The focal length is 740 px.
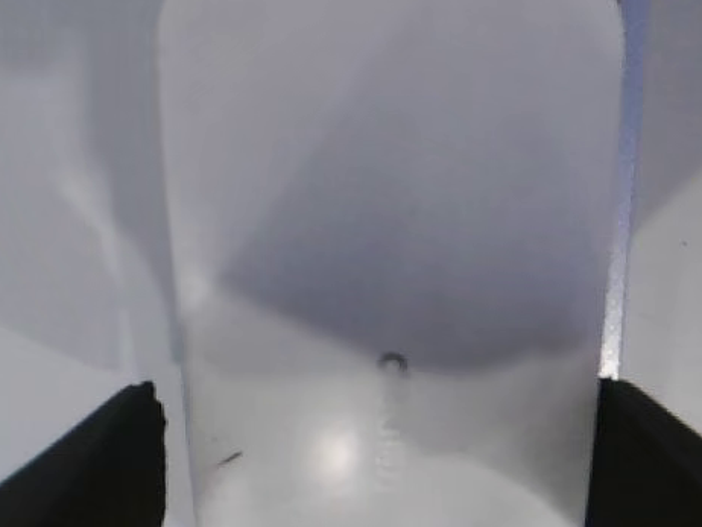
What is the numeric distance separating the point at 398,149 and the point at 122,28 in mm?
60

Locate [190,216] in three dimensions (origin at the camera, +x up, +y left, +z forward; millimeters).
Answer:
(6, 22, 103)

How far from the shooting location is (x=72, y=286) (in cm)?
14.5

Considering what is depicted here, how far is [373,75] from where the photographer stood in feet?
0.324

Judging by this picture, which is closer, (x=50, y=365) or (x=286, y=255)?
(x=286, y=255)

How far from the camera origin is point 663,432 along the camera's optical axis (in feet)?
0.317

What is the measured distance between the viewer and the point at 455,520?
11.6 cm

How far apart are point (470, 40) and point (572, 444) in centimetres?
6.1

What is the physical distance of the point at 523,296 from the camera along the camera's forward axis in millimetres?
104

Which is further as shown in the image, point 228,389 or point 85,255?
point 85,255

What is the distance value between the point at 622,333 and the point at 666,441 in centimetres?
6.1

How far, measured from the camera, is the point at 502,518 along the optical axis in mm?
116

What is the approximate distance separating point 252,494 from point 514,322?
0.158 feet

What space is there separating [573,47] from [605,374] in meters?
0.079

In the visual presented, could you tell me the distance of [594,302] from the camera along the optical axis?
0.104 metres

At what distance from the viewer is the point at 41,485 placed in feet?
0.287

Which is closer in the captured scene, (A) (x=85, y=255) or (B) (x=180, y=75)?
(B) (x=180, y=75)

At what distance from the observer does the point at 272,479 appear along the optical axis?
11.4cm

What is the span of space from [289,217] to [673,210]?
83mm

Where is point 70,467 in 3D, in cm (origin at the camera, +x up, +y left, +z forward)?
(-2.4, 3.3, 9.1)

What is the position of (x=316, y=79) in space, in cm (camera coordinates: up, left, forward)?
(2.4, 0.4, 9.9)
